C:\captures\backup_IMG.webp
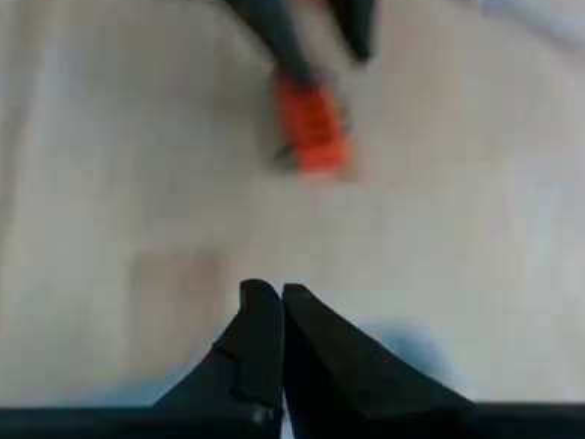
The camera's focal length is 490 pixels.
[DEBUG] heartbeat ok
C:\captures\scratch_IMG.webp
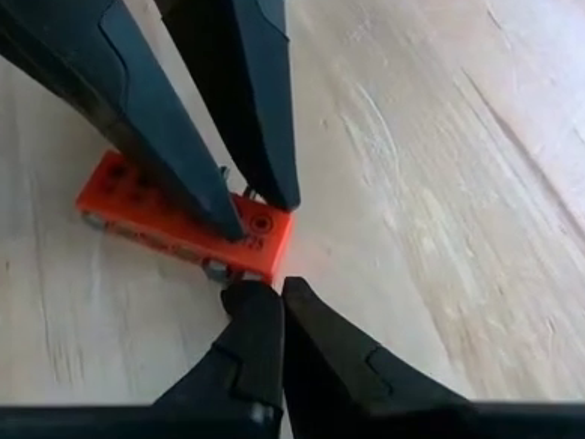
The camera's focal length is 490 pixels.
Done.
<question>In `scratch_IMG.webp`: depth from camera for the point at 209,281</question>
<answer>11.5 cm, roughly.</answer>
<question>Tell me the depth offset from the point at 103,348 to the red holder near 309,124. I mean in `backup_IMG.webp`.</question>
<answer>The red holder near 309,124 sits 2.8 cm further back.</answer>
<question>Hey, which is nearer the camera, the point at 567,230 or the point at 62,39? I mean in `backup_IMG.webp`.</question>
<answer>The point at 567,230 is closer.</answer>
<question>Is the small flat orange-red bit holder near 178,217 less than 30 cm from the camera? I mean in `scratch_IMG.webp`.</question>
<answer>Yes.</answer>
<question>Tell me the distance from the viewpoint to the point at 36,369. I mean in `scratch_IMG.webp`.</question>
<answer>The point at 36,369 sits about 10.1 cm away.</answer>
